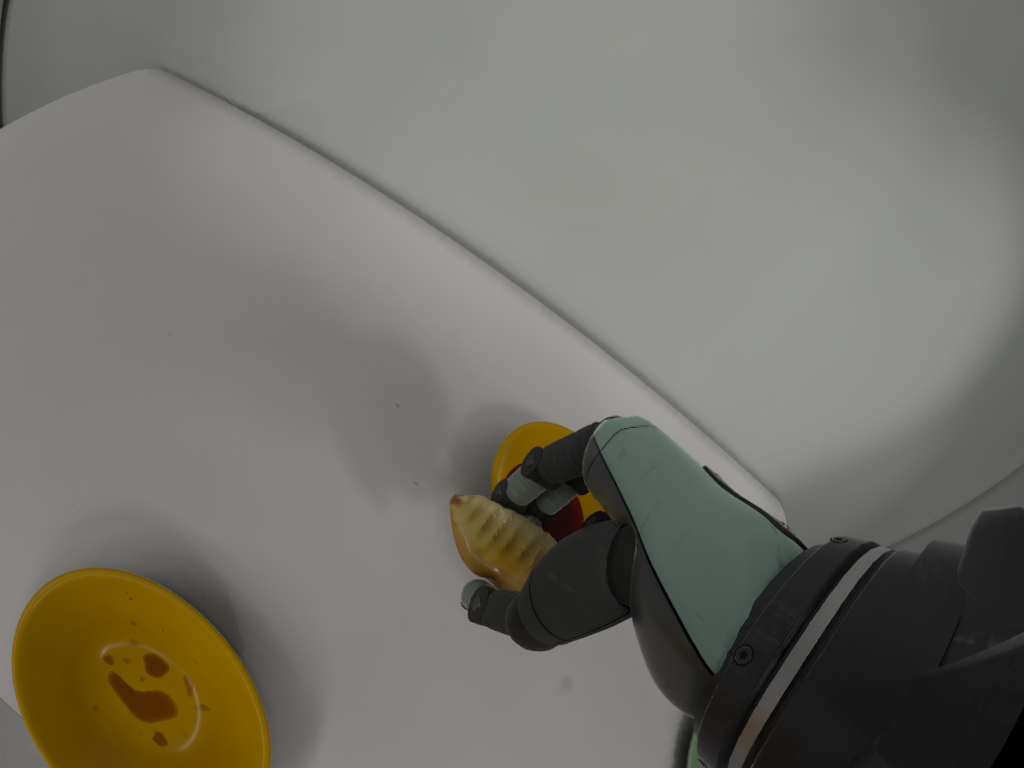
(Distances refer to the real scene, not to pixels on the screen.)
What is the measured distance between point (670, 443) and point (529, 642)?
0.077m

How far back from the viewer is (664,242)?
16.91 inches

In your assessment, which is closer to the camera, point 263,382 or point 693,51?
point 263,382

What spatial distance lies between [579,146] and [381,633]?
1.552 feet

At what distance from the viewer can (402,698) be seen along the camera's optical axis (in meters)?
0.184

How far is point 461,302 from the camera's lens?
1.368 feet

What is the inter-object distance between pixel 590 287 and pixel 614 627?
0.397 metres

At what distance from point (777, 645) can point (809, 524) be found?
1.153 metres

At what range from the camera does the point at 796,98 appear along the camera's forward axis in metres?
0.264

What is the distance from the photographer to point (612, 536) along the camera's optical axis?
92 millimetres

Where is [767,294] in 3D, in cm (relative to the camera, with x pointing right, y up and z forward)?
(34.1, 11.9, 44.0)

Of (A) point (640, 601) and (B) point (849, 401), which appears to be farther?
(B) point (849, 401)

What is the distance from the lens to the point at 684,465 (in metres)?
0.100

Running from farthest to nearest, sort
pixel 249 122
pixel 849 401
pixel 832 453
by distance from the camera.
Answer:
pixel 832 453 → pixel 849 401 → pixel 249 122

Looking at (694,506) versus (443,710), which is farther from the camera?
(443,710)

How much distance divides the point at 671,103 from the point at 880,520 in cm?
127.1

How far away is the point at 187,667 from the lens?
117 mm

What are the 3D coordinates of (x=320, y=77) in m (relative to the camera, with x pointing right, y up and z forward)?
(-0.232, 0.372, 0.336)

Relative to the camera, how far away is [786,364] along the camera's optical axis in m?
0.507

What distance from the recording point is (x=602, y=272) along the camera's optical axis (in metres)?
0.476

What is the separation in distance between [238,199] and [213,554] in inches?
12.83

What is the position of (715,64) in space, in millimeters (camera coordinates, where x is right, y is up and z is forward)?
(207, 325, 269)

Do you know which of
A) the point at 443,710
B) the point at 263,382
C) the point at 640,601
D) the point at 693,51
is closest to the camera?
the point at 640,601
